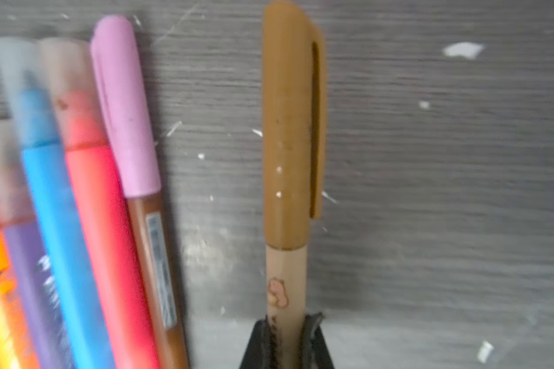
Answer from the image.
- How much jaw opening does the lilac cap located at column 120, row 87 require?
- From the image, the width of the lilac cap located at column 120, row 87 is estimated at 0.6 inches.
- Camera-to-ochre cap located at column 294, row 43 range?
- The range from the camera to the ochre cap located at column 294, row 43 is 2.8 inches.
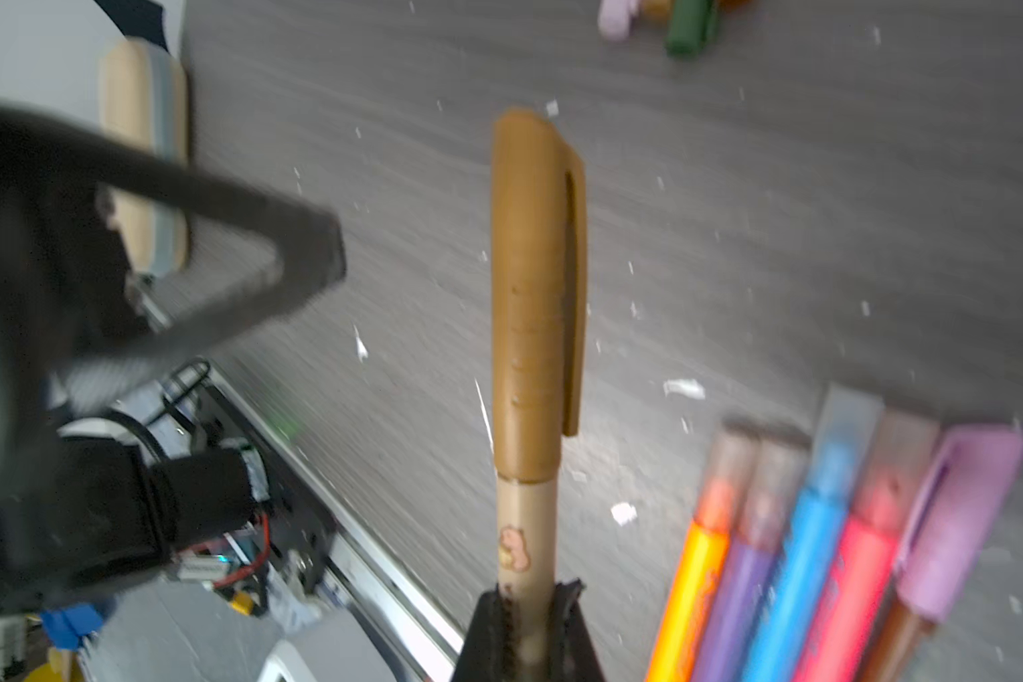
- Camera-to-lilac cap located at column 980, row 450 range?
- The range from the camera to the lilac cap located at column 980, row 450 is 5.1 inches.
